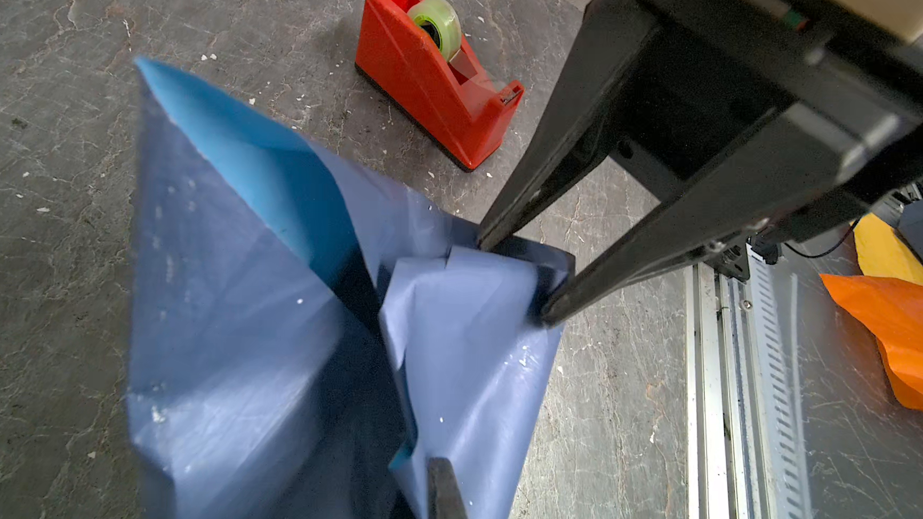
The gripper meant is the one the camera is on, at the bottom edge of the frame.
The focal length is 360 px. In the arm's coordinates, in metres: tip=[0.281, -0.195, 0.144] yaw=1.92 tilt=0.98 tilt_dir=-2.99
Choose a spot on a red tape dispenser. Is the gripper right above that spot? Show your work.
Red tape dispenser: at (416, 55)
Where the gripper would land: (364, 487)
Gap right in the picture: about 0.013 m
Gap up in the picture: about 0.301 m
Picture right, in the arm's axes = (cos(yaw), sin(yaw)) = (cos(1.92), sin(1.92)) = (-0.342, 0.940)
Picture up, in the arm's axes = (-sin(yaw), cos(yaw)) = (-0.940, -0.342)
Move = gap right * picture right + gap up * picture up = 0.013 * (-0.342, 0.940) + 0.301 * (-0.940, -0.342) = (-0.287, -0.091) m
New position = tip + move = (0.281, -0.195) + (-0.287, -0.091) = (-0.006, -0.286) m
Length of the move = sqrt((-0.287)^2 + (-0.091)^2) = 0.301 m
Lined up (within 0.02 m)? 0.301 >= 0.02, so no
